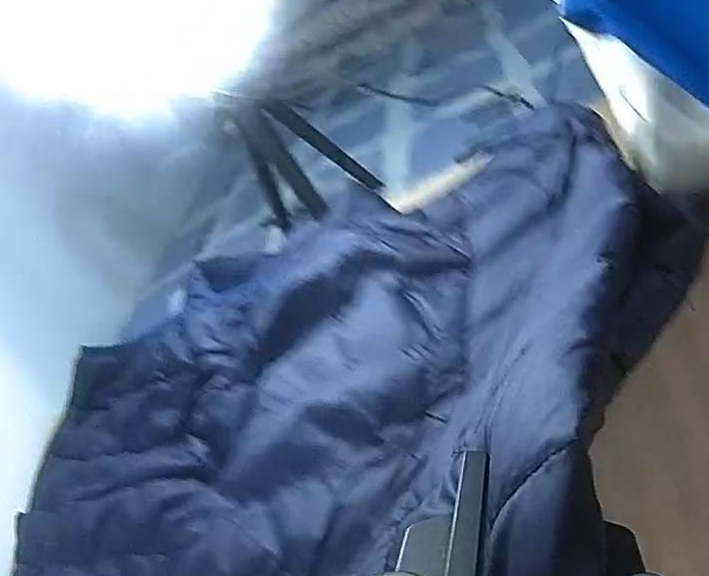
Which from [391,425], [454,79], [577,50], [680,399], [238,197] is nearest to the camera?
[680,399]

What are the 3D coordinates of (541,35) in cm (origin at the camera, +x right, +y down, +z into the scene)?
(21.2, -30.8, 66.6)

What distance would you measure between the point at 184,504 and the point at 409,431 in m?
0.160

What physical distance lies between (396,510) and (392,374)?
72 mm

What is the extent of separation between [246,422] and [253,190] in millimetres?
571

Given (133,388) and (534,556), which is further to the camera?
(133,388)

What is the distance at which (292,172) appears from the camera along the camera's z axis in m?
0.535

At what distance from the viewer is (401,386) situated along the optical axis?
283mm

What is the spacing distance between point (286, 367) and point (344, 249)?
81 millimetres

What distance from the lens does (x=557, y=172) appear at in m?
0.331

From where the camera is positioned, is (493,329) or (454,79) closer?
(493,329)

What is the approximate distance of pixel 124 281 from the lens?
845 mm

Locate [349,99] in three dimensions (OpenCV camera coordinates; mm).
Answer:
(-17, -283, 895)

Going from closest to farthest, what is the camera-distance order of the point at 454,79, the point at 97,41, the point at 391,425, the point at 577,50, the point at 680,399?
the point at 680,399 < the point at 391,425 < the point at 97,41 < the point at 577,50 < the point at 454,79

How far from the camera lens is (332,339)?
1.139 feet

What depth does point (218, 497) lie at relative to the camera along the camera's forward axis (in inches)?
12.74

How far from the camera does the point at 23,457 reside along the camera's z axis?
59.8 cm

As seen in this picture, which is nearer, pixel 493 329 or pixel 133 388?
pixel 493 329

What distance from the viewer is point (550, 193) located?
12.82 inches

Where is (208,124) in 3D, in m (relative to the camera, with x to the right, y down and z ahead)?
(-0.300, -0.317, 1.155)

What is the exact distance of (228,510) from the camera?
312 millimetres

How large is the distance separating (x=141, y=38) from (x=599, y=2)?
1.279ft

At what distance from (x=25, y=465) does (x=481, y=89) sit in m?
0.663
